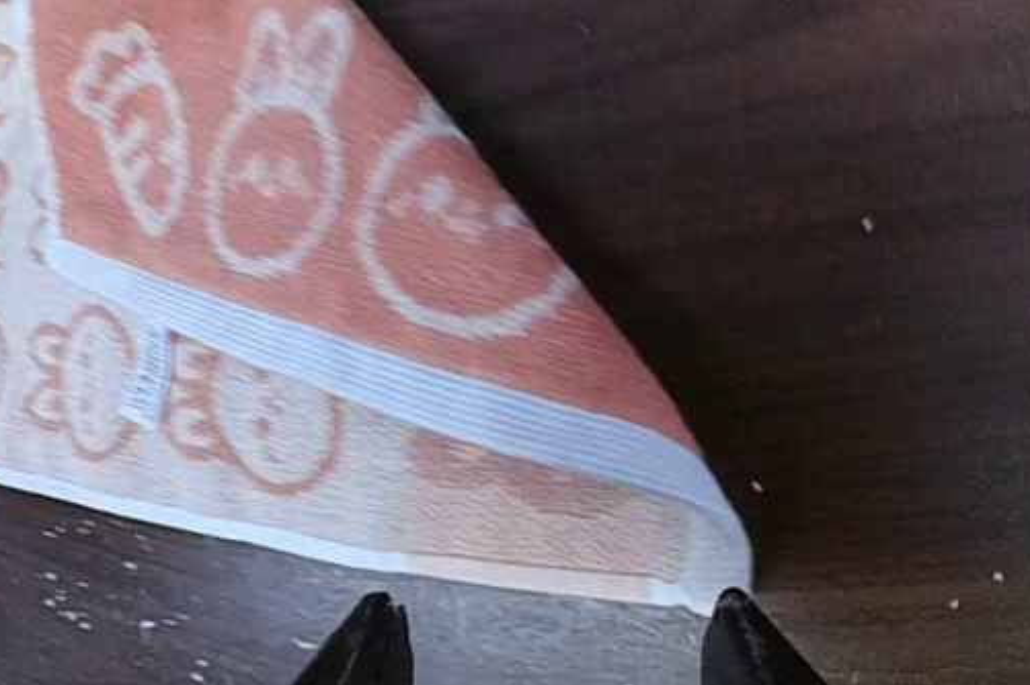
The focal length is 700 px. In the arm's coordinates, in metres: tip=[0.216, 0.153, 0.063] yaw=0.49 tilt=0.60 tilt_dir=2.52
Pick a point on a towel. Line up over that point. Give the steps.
Towel: pixel (210, 284)
Spot straight below the gripper: (622, 533)
Gap right in the image ≈ -0.098 m
Gap up in the image ≈ 0.056 m
Image right, in the arm's axes = (cos(yaw), sin(yaw)) = (cos(0.49), sin(0.49)) = (0.882, 0.471)
Image up, in the arm's axes = (-sin(yaw), cos(yaw)) = (-0.471, 0.882)
Move = gap right × image right + gap up × image up = -0.098 × (0.882, 0.471) + 0.056 × (-0.471, 0.882) = (-0.113, 0.003) m
Goal = tip + move = (0.216, 0.153) + (-0.113, 0.003) = (0.103, 0.156) m
Length of the move = √((-0.113)² + 0.003²) = 0.113 m
Lined up before the move (within 0.02 m)? 0.113 ≥ 0.02, so no
